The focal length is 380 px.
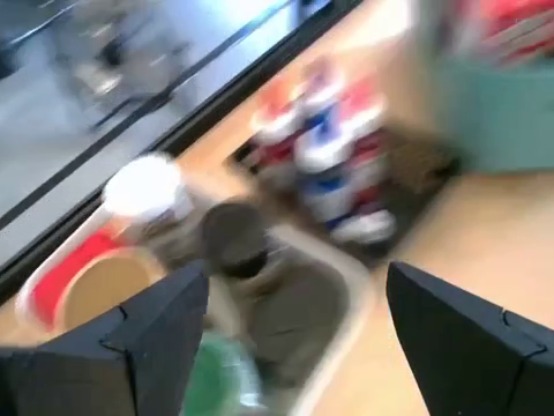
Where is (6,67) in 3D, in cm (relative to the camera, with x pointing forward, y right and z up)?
(222.5, -167.3, 86.6)

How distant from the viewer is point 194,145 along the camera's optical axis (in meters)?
0.406

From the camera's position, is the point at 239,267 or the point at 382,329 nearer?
the point at 239,267

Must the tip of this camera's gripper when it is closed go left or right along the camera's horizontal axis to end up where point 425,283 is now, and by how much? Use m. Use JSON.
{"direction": "right", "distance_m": 0.029}

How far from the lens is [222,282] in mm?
213

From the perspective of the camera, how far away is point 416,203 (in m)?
0.319

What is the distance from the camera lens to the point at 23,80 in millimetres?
2149

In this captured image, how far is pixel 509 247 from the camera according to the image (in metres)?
0.291

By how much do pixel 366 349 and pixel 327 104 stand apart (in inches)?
6.91

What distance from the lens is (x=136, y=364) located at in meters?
0.060

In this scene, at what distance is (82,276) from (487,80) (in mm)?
278

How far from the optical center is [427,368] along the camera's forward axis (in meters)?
0.085

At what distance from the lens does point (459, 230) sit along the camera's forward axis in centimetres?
30.5

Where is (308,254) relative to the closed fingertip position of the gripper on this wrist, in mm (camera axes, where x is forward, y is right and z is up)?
(115, 13, -8)

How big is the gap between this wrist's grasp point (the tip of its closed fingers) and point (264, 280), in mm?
110

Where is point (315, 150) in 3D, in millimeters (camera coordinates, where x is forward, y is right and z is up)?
(253, 26, 38)

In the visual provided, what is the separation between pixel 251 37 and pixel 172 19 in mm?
602

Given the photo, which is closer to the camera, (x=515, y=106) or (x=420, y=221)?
(x=515, y=106)

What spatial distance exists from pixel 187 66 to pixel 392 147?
72.54 inches

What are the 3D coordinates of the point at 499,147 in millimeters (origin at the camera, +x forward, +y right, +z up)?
(296, 173, 47)

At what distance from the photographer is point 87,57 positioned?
1523mm

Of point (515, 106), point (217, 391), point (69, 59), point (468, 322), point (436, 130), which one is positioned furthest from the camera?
point (69, 59)

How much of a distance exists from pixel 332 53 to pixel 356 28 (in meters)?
0.056

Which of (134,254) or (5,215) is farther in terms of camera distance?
(5,215)

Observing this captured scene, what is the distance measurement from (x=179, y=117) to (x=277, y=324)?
1.650m

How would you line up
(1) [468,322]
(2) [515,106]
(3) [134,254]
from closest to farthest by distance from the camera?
1. (1) [468,322]
2. (3) [134,254]
3. (2) [515,106]

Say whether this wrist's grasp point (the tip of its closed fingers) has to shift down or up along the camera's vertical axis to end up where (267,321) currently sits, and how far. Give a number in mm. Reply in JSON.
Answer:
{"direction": "down", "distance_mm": 41}
